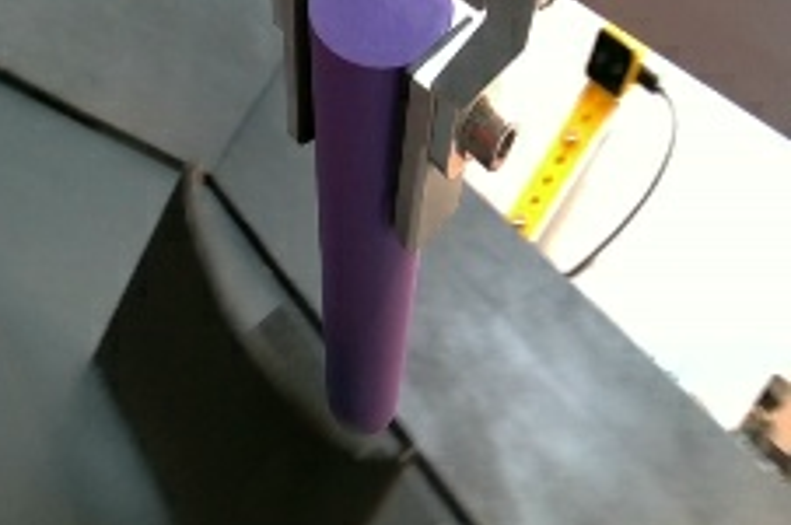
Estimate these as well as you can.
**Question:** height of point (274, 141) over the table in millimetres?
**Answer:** Its height is 58 millimetres.

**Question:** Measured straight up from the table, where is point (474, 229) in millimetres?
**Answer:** Its height is 122 millimetres.

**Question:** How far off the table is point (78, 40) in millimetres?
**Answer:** Its height is 37 millimetres.

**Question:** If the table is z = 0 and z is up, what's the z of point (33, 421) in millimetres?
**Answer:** It's 0 millimetres up.

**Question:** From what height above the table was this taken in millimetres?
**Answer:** The camera is at 124 millimetres.

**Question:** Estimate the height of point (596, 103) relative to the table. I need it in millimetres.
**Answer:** Its height is 266 millimetres.

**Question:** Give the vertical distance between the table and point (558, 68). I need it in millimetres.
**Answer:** Its height is 280 millimetres.

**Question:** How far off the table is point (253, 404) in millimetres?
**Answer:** Its height is 46 millimetres.

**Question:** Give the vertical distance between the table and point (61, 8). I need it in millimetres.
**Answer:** Its height is 45 millimetres.

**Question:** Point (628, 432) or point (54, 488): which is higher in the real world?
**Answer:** Point (628, 432) is higher.

